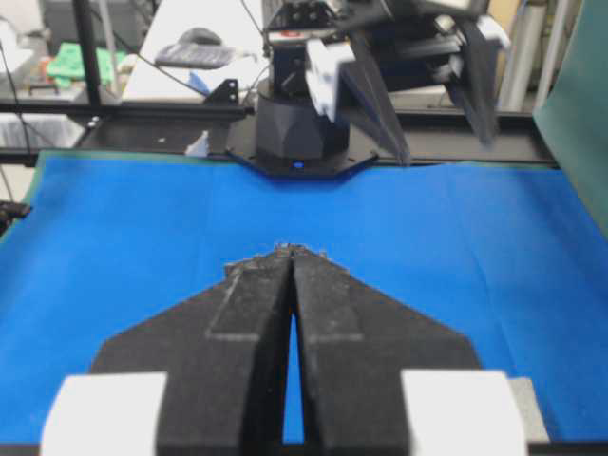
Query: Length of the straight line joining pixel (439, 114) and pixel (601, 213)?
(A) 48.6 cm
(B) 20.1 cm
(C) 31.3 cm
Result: (C) 31.3 cm
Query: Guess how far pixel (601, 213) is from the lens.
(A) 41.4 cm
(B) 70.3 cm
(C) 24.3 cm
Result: (B) 70.3 cm
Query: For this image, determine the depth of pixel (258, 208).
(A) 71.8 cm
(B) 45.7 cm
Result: (A) 71.8 cm
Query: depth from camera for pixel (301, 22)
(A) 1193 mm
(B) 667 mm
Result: (B) 667 mm
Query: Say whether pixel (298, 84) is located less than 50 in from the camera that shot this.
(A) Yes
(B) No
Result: (A) Yes
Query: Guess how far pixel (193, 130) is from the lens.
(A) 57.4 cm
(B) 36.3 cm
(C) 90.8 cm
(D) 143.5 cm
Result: (C) 90.8 cm
